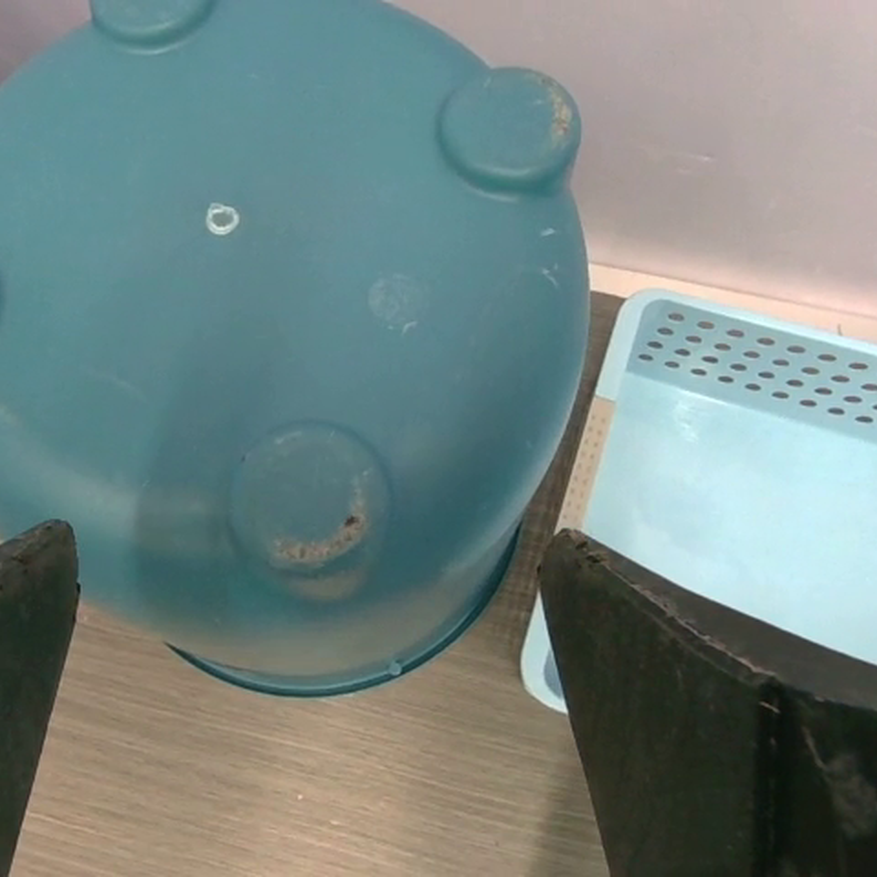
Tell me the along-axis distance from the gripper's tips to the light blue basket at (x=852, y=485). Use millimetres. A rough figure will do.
181
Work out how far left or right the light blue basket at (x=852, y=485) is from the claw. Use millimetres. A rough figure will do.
right by 298
